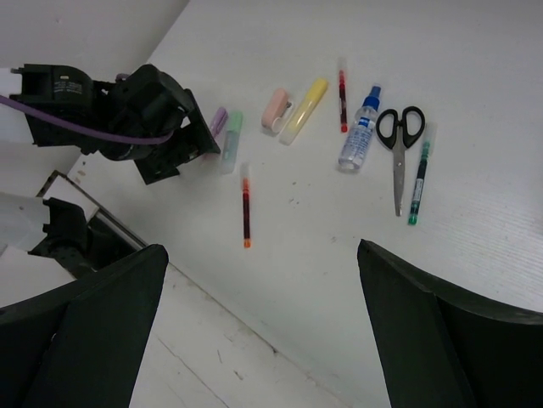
To find the scissors near 400,139 in a copy of this photo rotated 180 degrees, should you look on the left or right?

Left.

Would a person facing the camera need to reach to their right to get the blue-capped bottle near 357,144?

No.

If a marble started at the blue-capped bottle near 357,144 and rolled straight toward the right edge of the photo, would it cross the photo's centre line?

No.

